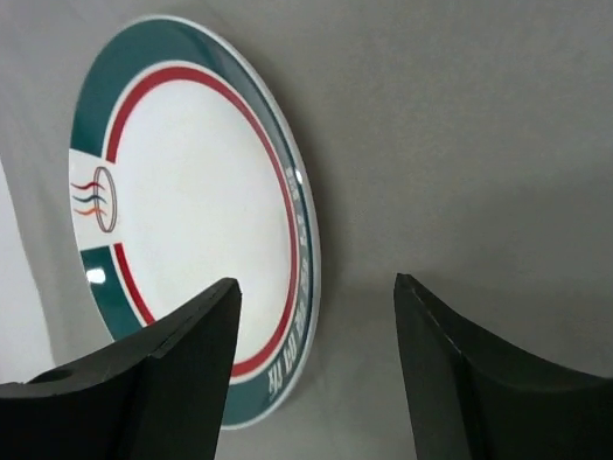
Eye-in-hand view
Prompt: how far away is point x=188, y=234 from the camera in this shot
Reply in plain English.
Response: Somewhere near 0.249 m.

Prompt: distance from camera to point x=56, y=213? Reply in plain English.
Response: Point x=56, y=213 sits about 0.351 m away.

Prompt: Please tell me the depth of point x=333, y=409 as seen from the camera. Reply in plain English.
Response: 0.207 m, roughly.

Prompt: How far apart are point x=266, y=385 and point x=37, y=124 in real space, point to point? Reply in plain English.
Response: 0.261 m

